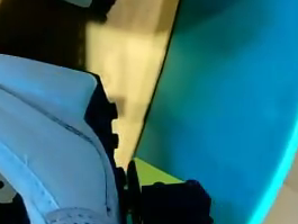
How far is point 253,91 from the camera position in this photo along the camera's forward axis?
4.47 inches

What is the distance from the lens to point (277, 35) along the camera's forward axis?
0.335ft

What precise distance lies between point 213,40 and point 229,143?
69mm

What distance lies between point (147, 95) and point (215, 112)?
0.080m

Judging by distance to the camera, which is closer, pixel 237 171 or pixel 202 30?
pixel 237 171

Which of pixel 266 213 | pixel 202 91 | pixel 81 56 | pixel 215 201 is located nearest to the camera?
pixel 266 213

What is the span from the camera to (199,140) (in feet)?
0.476

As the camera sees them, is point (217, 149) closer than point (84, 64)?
Yes

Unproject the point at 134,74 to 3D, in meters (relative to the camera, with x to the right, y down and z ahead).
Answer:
(-0.012, -0.031, 0.195)

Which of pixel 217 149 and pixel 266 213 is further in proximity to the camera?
pixel 217 149

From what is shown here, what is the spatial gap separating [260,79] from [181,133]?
0.069m

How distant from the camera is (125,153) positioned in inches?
8.35

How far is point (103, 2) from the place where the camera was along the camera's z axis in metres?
0.168

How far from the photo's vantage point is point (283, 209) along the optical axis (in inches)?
44.03

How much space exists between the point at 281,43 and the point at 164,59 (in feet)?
0.380

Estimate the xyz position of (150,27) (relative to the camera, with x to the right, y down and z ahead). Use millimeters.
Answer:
(2, -69, 189)

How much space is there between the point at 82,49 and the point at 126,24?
0.041 m

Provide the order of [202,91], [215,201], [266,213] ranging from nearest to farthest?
[266,213] → [215,201] → [202,91]

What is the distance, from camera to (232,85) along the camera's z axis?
128 mm

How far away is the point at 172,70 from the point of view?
0.187m

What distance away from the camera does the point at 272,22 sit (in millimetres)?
105

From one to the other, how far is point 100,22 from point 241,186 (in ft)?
0.492

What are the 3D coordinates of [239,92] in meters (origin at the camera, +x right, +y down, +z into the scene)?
(0.049, -0.009, 0.122)
